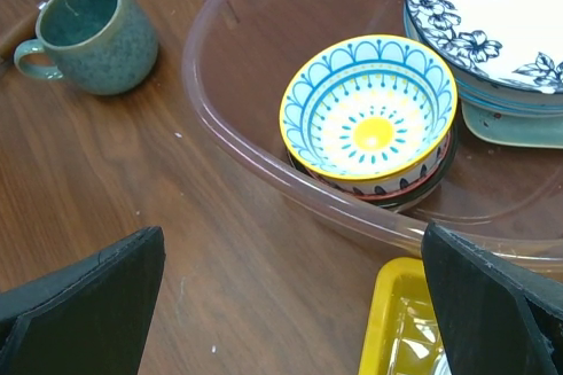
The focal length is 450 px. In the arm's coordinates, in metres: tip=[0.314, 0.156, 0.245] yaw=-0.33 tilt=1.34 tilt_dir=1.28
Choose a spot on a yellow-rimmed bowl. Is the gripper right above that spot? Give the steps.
Yellow-rimmed bowl: pixel (369, 108)
Going straight down, the gripper lands at: (347, 332)
Offset right in the picture ≈ 0.032 m
Offset up in the picture ≈ 0.162 m
Picture right, in the arm's axes = (cos(yaw), sin(yaw)) = (cos(-0.33), sin(-0.33)) = (0.946, -0.324)
Picture up, in the arm's axes = (-sin(yaw), cos(yaw)) = (0.324, 0.946)
Move = offset right * picture right + offset up * picture up = 0.032 * (0.946, -0.324) + 0.162 * (0.324, 0.946) = (0.083, 0.143) m
New position = tip + move = (0.314, 0.156) + (0.083, 0.143) = (0.397, 0.299) m
Distance to move = sqrt(0.083^2 + 0.143^2) = 0.165 m
Lined up (within 0.02 m)? 0.165 >= 0.02, so no
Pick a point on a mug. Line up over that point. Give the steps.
Mug: pixel (96, 36)
Going straight down, the gripper lands at: (347, 332)
Offset right in the picture ≈ -0.212 m
Offset up in the picture ≈ 0.259 m
Picture right, in the arm's axes = (cos(yaw), sin(yaw)) = (cos(-0.33), sin(-0.33)) = (0.946, -0.324)
Picture up, in the arm's axes = (-sin(yaw), cos(yaw)) = (0.324, 0.946)
Move = offset right * picture right + offset up * picture up = -0.212 * (0.946, -0.324) + 0.259 * (0.324, 0.946) = (-0.117, 0.314) m
New position = tip + move = (0.314, 0.156) + (-0.117, 0.314) = (0.197, 0.470) m
Distance to move = sqrt((-0.117)^2 + 0.314^2) = 0.335 m
Lined up to begin with (within 0.02 m)? 0.335 >= 0.02, so no
